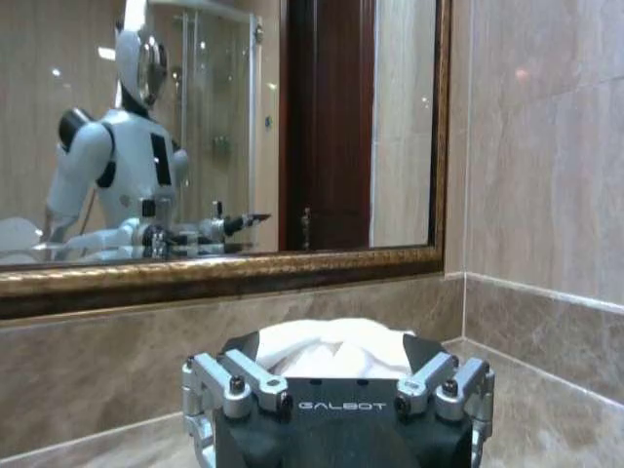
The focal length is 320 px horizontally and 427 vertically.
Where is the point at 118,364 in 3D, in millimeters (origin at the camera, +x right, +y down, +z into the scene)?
(-250, 120, 396)

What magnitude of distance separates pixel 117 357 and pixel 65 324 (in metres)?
0.063

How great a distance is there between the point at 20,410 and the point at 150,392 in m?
0.128

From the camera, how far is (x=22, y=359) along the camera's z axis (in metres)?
0.351

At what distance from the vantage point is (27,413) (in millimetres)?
356

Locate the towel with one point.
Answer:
(331, 353)

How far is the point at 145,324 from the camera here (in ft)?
1.345

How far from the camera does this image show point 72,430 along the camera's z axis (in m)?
0.377

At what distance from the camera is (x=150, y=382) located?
1.361ft

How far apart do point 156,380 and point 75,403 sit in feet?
0.286

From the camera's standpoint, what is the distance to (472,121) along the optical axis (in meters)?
0.703

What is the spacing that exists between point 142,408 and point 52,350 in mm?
115

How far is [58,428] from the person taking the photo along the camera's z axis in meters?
0.370

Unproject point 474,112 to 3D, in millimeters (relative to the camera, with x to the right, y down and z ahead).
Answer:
(349, -207, 701)

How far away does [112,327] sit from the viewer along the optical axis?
0.392 metres
